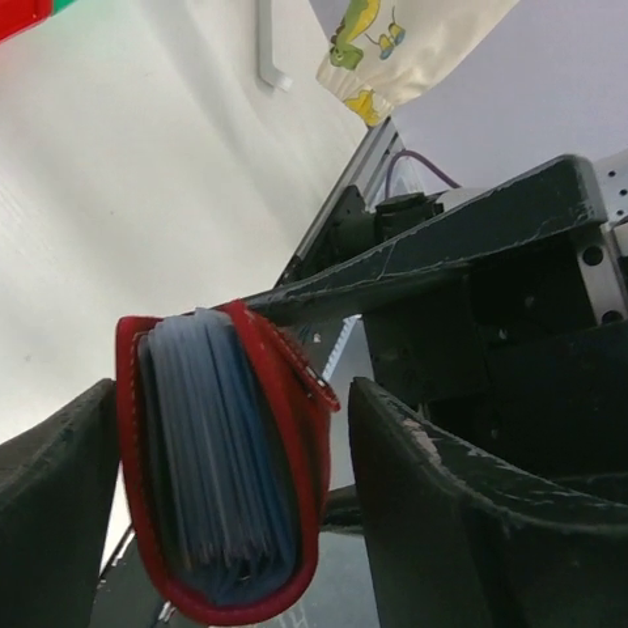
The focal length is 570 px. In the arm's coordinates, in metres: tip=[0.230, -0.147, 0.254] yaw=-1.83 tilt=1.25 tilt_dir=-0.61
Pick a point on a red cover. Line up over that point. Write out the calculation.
Red cover: at (302, 399)
Spot straight below the gripper: (233, 386)
Offset right in the picture ≈ -0.004 m
Offset up in the picture ≈ -0.005 m
Picture right, in the arm's axes = (cos(yaw), sin(yaw)) = (cos(-1.83), sin(-1.83)) = (-0.256, -0.967)
Picture up, in the arm's axes = (-sin(yaw), cos(yaw)) = (0.967, -0.256)
Move = offset right · picture right + offset up · picture up = -0.004 · (-0.256, -0.967) + (-0.005) · (0.967, -0.256) = (-0.004, 0.005) m
Goal = tip + move = (0.230, -0.147) + (-0.004, 0.005) = (0.226, -0.142) m
Distance to move = √((-0.004)² + 0.005²) = 0.006 m
Lined up already (within 0.02 m)? 0.006 < 0.02, so yes
